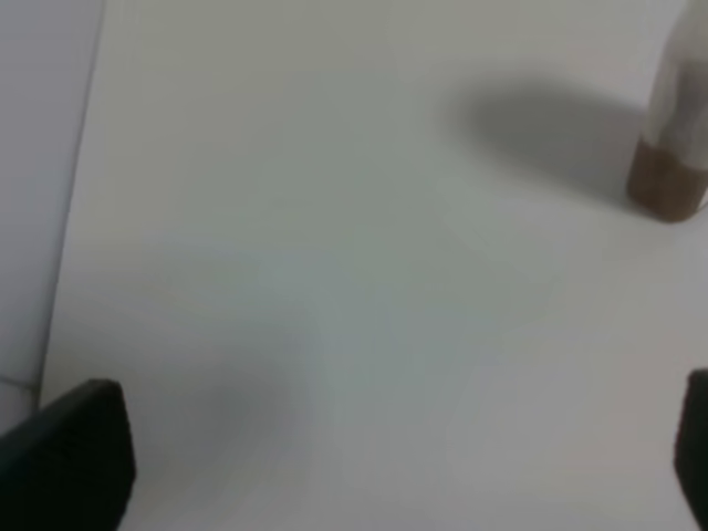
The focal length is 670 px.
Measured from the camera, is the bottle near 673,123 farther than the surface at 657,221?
nope
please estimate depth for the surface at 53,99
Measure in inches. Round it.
18 in
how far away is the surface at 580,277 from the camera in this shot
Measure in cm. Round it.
34 cm
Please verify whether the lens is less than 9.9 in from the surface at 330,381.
nope
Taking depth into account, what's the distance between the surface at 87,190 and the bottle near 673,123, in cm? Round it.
35 cm
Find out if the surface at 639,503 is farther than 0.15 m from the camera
yep
